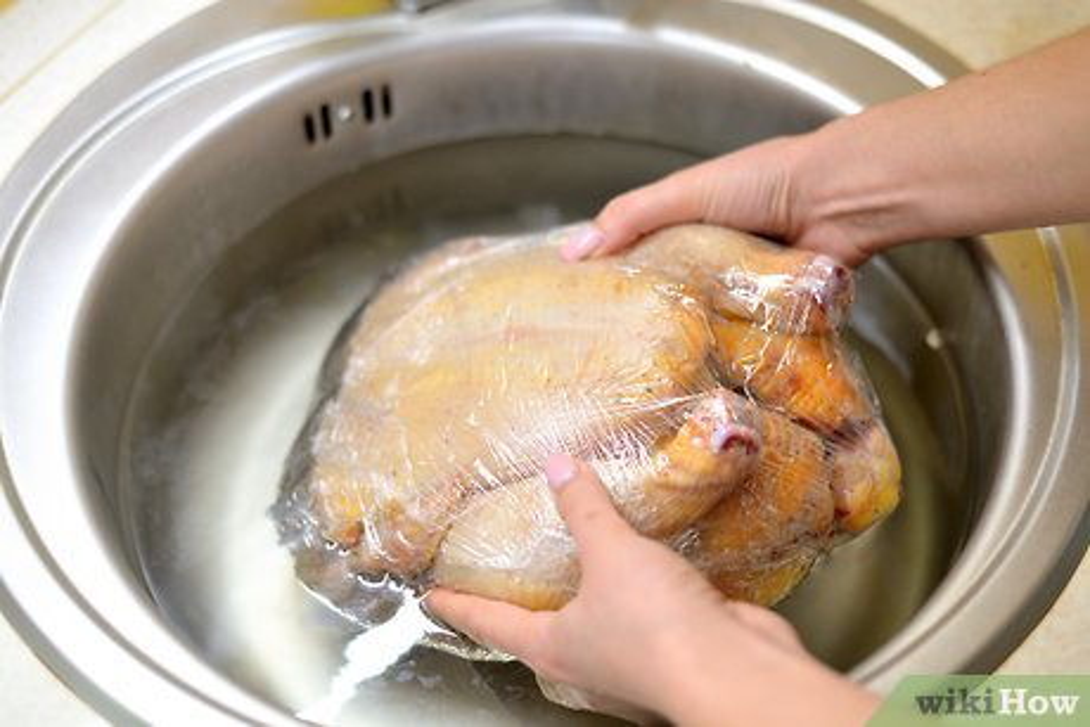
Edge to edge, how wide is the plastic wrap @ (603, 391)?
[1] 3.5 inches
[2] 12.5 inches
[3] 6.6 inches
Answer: 3
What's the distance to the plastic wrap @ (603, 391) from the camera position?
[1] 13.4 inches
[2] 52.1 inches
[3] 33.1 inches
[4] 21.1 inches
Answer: 3
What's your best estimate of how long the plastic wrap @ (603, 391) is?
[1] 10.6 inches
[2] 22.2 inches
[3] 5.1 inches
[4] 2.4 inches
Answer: 1
